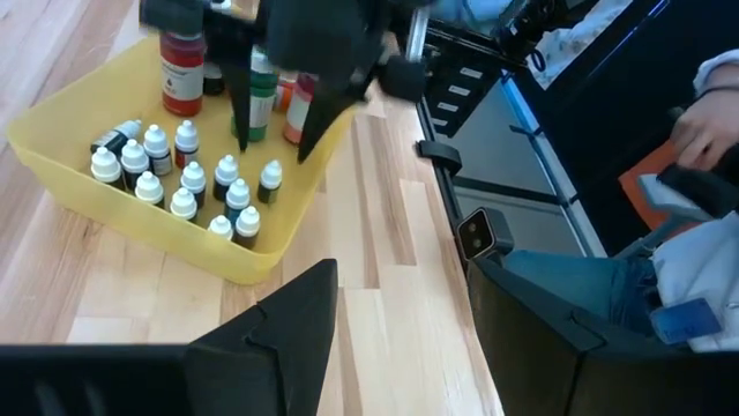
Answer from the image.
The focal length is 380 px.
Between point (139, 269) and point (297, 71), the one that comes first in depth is point (297, 71).
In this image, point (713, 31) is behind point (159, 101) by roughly 117.0 centimetres.
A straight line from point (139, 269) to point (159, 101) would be 17.9 centimetres long.
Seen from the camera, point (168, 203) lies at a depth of 30.6 centimetres.
